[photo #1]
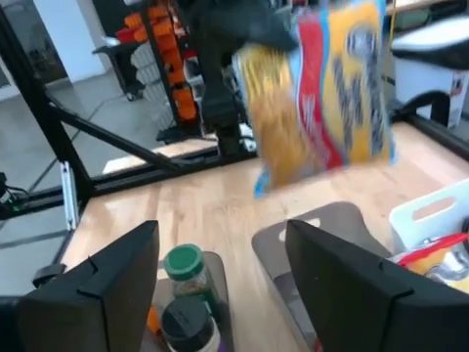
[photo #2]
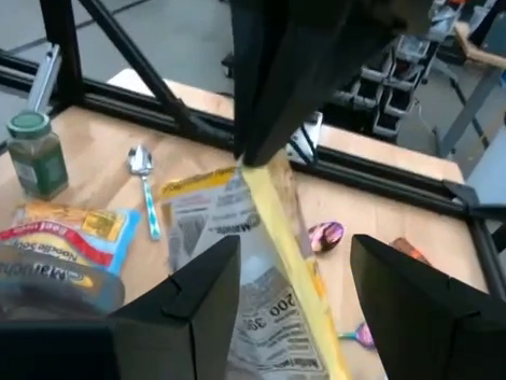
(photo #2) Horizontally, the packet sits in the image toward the left.
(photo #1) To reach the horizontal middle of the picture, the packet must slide left.
